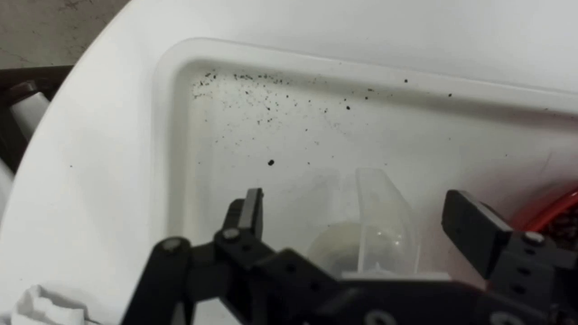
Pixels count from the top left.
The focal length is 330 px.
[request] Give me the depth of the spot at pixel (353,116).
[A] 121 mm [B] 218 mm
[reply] B
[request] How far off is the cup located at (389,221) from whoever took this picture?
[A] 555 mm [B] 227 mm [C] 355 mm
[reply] B
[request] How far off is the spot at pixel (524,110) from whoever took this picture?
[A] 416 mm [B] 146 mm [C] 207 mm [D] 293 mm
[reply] C
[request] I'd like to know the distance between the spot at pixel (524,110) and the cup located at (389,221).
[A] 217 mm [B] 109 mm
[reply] B
